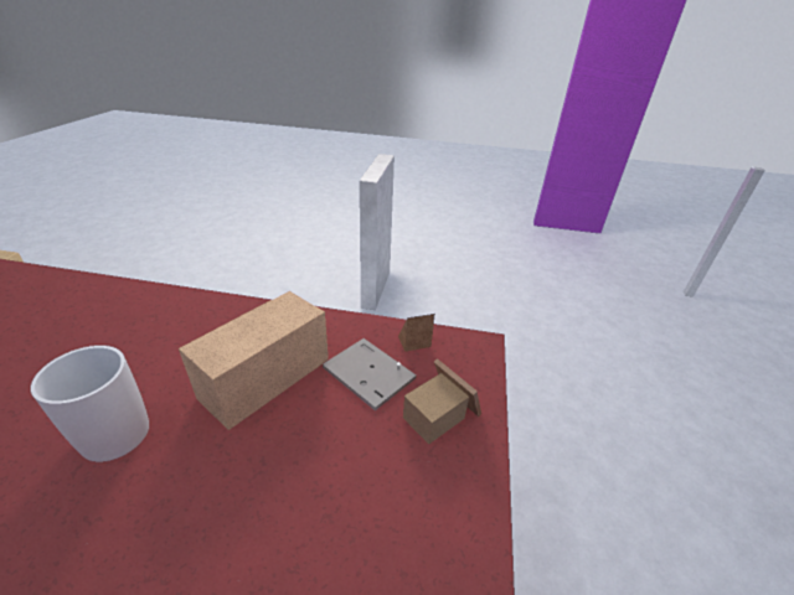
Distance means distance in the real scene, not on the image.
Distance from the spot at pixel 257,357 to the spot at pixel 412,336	0.31m
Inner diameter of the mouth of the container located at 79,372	0.10m
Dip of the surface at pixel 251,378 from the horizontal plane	90 deg
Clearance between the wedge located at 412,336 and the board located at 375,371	0.04m
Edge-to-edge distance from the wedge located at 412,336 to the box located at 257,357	0.16m
